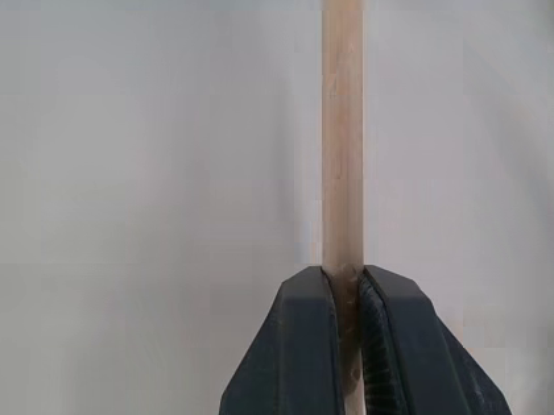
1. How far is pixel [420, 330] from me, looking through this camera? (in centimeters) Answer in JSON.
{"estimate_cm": 7.0}
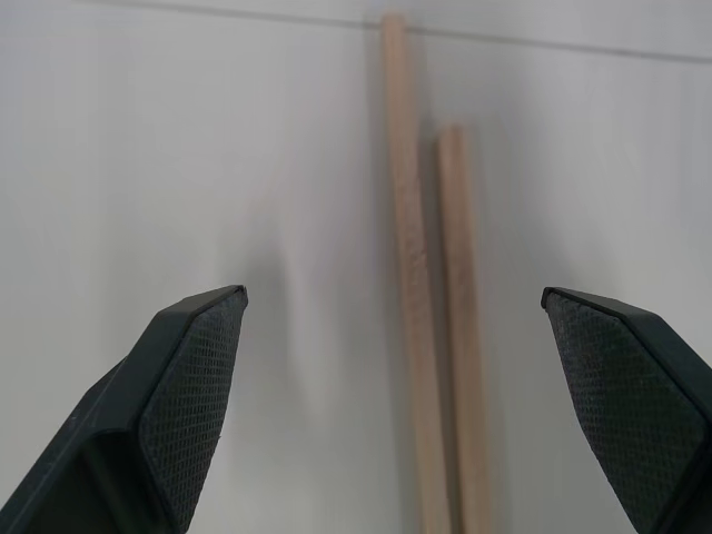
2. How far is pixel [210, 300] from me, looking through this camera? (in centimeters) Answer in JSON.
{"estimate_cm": 8.5}
